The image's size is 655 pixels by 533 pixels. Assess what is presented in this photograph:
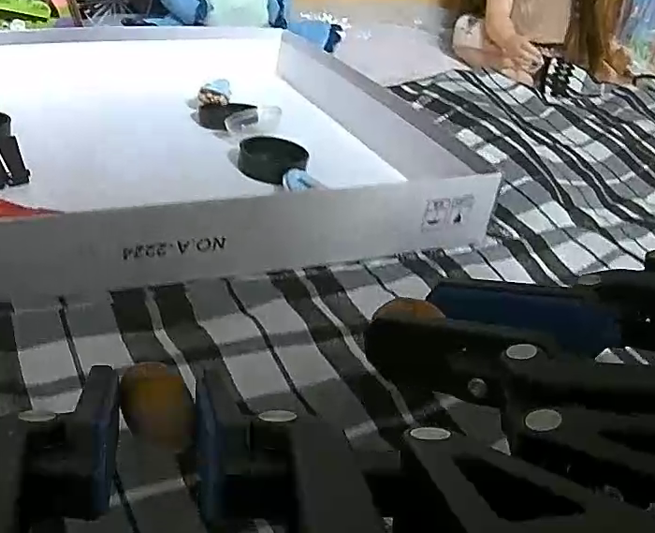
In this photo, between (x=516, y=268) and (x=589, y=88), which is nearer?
(x=516, y=268)

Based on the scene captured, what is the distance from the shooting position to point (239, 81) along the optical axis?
1.428 feet

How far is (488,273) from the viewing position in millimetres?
300

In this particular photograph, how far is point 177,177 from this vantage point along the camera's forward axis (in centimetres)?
31.1

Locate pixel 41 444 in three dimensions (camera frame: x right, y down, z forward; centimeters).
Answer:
(-4.0, 2.7, 9.4)

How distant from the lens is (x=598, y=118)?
0.53 metres

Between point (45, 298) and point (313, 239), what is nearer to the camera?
point (45, 298)

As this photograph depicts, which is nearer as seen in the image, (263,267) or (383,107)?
(263,267)

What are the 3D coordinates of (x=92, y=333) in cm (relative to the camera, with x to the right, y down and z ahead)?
(-7.5, 2.2, 21.4)

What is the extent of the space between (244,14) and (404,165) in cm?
18.7

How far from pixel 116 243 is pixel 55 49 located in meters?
0.22

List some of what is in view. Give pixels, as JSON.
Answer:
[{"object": "small brown nut-like pellet", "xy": [155, 405]}]

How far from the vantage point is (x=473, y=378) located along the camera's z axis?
0.542 feet

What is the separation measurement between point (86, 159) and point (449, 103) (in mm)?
244

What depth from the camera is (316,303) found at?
0.25 meters

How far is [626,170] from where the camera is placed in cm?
44.4

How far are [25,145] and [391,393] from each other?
0.21 meters

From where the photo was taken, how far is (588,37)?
0.62m
